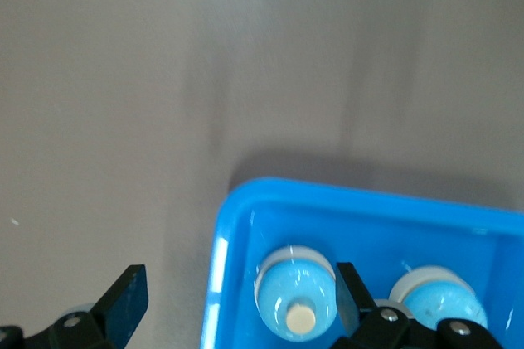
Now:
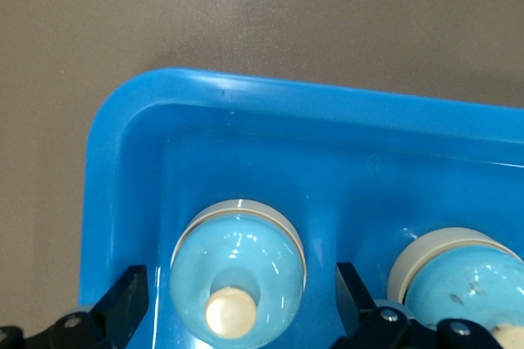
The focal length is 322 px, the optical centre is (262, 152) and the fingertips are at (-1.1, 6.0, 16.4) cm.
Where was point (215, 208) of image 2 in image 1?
[283, 252]
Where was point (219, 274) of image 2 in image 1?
[291, 297]
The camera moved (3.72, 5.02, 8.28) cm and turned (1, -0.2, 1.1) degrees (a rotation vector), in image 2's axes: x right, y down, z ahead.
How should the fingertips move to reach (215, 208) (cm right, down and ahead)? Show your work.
Same point in image 1: (283, 252)
Lens distortion: small
With the camera's turn undone = (283, 252) rotated by (-1, 0.2, -1.1) degrees = (286, 258)
Parallax in x = 286 − 215 = 71 px
Pixels from centre = 286 − 262 = 24 px
Depth = (focal length × move right − pixels from centre × move ahead) / parallax = (322 × 3.72 − 24 × 8.28) / 71 = (1197.84 − 198.72) / 71 = 999.12 / 71 = 14.1 cm
Right of the camera = (x − centre x) × depth / focal length = (215 − 262) × 14.1 / 322 = -2.1 cm
Down from the camera = (y − centre y) × depth / focal length = (208 − 152) × 14.1 / 322 = 2.5 cm
Offset = (right, down, depth) − fingertips = (-2.1, 2.5, 14.1) − (-1.1, 6.0, 16.4) = (-1.0, -3.5, -2.3) cm
Would the fingertips close on that exact spot? no
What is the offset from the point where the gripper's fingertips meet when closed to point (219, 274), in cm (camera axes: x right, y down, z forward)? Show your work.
Same point in image 1: (291, 297)
Lens distortion: small
With the camera's turn undone = (291, 297) rotated by (-1, 0.2, -1.1) degrees = (295, 303)
Parallax in x = 295 − 219 = 76 px
Pixels from centre = 295 − 262 = 33 px
Depth = (focal length × move right − pixels from centre × move ahead) / parallax = (322 × 3.72 − 33 × 8.28) / 76 = (1197.84 − 273.24) / 76 = 924.6 / 76 = 12.2 cm
Right of the camera = (x − centre x) × depth / focal length = (219 − 262) × 12.2 / 322 = -1.6 cm
Down from the camera = (y − centre y) × depth / focal length = (274 − 152) × 12.2 / 322 = 4.6 cm
Offset = (right, down, depth) − fingertips = (-1.6, 4.6, 12.2) − (-1.1, 6.0, 16.4) = (-0.5, -1.4, -4.2) cm
Would the fingertips close on that exact spot? no
